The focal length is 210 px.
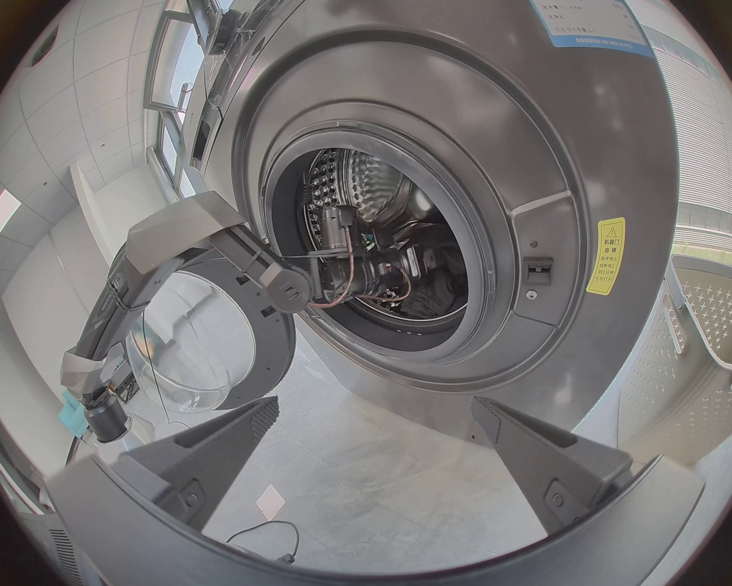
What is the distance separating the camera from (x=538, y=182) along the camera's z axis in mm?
89

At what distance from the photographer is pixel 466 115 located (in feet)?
0.294

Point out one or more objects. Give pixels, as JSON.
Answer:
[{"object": "thin cable", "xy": [297, 533]}]

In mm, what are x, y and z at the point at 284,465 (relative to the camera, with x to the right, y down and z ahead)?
(-257, 538, 503)

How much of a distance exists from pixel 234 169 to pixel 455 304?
385 mm

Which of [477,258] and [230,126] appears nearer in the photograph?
[477,258]

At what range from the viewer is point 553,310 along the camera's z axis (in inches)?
4.93

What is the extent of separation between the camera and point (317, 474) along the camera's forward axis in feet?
1.487

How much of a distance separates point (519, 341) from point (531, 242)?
0.332 ft

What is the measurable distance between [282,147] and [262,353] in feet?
1.226

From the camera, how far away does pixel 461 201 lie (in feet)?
0.420

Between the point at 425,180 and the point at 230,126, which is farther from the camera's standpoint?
the point at 230,126

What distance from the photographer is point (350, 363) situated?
0.460m

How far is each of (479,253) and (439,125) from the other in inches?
3.72

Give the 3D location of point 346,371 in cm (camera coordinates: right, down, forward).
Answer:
(-5.3, 20.5, 52.1)

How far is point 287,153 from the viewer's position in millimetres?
180

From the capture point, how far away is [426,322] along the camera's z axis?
0.325 metres

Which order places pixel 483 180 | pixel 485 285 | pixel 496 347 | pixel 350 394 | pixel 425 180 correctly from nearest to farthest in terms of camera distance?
pixel 483 180, pixel 425 180, pixel 485 285, pixel 496 347, pixel 350 394
